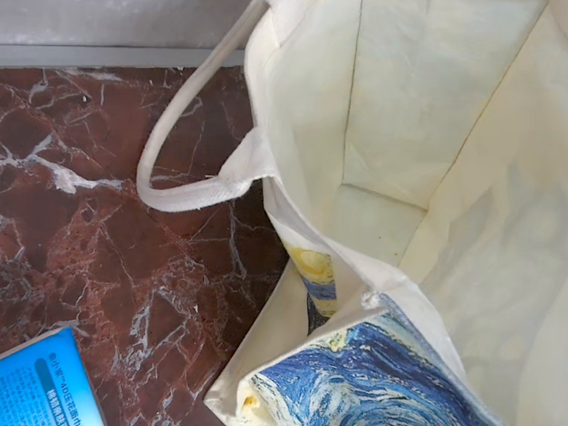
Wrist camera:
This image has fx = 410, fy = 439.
Query: Let me know the depth of the canvas bag at pixel x=469, y=130. No need to be exact. Write numbers in words.
Result: Forty-six centimetres.
Query: Could you estimate how far pixel x=64, y=49 is from the camera? No need to be exact. Write numbers in words.
Result: Thirty-six centimetres.
Query: What's the depth to pixel x=439, y=410? No need to be exact. Write numbers in words.
Result: Twenty-seven centimetres.
Query: how far between pixel x=439, y=410 and the canvas bag at pixel x=469, y=130
No need to be exact. Write numbers in words.
Result: Twenty-eight centimetres.
Query: Hey, which is nearer the camera, pixel x=171, y=42 or pixel x=21, y=51?
Result: Pixel x=21, y=51.
Query: Please report the distance between the lens and pixel x=82, y=310. No need to be exact. Write numbers in words.
Result: Thirty-one centimetres.
Query: the depth at pixel x=425, y=109? No need to be exact. Write numbers in words.
Result: Forty-six centimetres.
Query: Please report the distance between the lens and pixel x=268, y=388. No need to be exact. Write numbers in words.
Result: Thirty-four centimetres.
